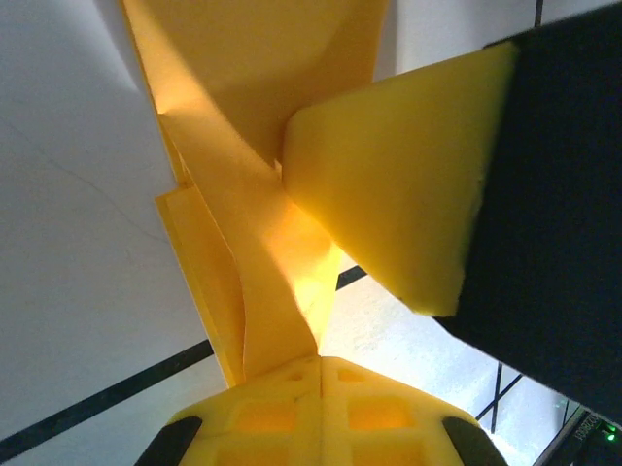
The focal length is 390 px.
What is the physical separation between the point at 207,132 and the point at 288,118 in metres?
0.015

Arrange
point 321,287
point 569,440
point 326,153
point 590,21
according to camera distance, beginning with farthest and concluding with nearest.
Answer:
point 569,440 → point 321,287 → point 326,153 → point 590,21

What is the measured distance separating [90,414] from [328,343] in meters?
0.052

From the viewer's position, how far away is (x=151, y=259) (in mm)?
63

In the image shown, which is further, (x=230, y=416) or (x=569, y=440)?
(x=569, y=440)

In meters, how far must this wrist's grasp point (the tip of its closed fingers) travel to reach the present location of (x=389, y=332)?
0.027

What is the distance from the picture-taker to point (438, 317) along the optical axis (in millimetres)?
51

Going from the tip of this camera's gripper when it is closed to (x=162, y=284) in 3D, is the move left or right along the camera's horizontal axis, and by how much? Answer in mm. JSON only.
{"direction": "left", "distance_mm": 26}

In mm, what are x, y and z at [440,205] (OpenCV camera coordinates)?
(16, -4, 45)

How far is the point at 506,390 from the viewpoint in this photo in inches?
7.02

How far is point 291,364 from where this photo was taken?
84 mm

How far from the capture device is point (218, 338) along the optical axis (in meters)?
0.073

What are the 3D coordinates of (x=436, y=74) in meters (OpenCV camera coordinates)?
(0.015, -0.018, 0.044)

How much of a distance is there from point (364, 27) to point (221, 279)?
0.056 meters

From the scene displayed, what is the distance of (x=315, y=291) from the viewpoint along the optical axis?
83mm

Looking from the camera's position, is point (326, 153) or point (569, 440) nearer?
point (326, 153)

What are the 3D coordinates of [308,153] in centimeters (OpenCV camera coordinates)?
(0.0, -1.3, 6.3)

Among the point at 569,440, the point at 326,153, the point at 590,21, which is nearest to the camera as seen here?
the point at 590,21

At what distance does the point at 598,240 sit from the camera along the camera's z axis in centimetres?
4.0

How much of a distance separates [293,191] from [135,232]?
0.027m

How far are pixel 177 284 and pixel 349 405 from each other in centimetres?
3.8

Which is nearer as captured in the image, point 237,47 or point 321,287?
point 237,47

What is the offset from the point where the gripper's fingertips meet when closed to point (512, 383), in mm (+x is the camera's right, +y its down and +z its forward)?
(95, 37, 88)

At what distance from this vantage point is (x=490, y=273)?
0.148ft

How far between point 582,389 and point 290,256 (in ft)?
0.163

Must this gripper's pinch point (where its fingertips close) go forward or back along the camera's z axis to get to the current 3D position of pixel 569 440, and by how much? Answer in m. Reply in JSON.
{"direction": "forward", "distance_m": 0.182}

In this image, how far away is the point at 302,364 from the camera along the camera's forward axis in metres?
0.084
